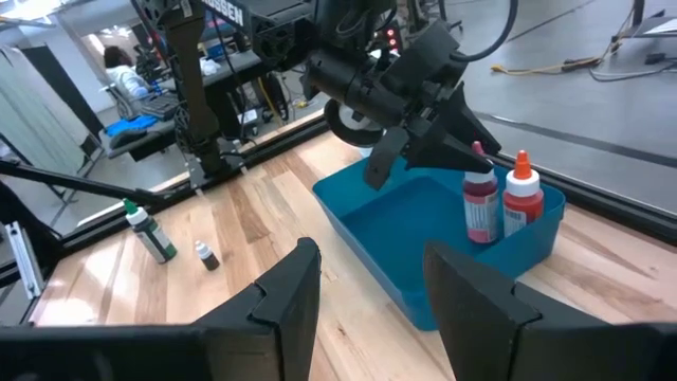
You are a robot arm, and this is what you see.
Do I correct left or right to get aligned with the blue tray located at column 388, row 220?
Right.
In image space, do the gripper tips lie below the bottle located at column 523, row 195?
Yes.
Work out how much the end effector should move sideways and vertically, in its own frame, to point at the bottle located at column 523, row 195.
Right: 6.2 inches and down: 2.3 inches.
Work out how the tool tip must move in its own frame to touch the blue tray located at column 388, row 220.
Right: 2.3 inches, down: 6.0 inches and forward: 13.6 inches.
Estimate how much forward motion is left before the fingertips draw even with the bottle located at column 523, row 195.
~7.9 inches.
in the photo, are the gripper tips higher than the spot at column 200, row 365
Yes.
